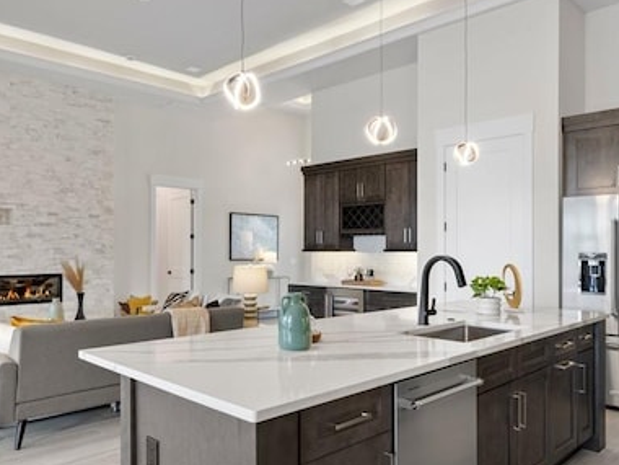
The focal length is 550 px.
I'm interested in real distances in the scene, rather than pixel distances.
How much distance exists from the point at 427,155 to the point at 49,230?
508 centimetres

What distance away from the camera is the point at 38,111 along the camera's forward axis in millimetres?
7335

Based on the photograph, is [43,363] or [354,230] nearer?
[43,363]

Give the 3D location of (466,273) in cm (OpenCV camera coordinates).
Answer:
(160, 42, 562)

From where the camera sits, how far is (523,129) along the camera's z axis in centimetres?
519

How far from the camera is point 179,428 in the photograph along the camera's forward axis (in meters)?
1.84

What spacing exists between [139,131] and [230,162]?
1700mm

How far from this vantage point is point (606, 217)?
4.69 meters

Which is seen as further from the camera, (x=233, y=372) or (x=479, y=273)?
(x=479, y=273)

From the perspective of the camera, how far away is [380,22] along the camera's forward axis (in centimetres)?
618

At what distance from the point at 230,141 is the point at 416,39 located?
4338 mm

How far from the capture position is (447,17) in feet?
18.4

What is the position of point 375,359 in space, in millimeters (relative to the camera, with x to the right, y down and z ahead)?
(262, 507, 2171)

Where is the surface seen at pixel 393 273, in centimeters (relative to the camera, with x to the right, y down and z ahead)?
(115, 56, 754)

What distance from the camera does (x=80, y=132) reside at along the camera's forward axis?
7733 mm

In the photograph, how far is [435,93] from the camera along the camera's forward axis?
19.2ft

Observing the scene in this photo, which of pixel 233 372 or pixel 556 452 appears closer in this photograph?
pixel 233 372

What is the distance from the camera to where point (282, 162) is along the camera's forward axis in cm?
1035

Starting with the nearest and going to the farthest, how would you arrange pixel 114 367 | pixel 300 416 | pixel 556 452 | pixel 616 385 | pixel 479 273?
pixel 300 416 → pixel 114 367 → pixel 556 452 → pixel 616 385 → pixel 479 273

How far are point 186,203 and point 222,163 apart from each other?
3.06ft

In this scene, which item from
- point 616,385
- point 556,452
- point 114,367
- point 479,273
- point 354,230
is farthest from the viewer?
point 354,230

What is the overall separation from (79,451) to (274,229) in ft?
22.1

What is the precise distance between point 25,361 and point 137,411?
79.9 inches
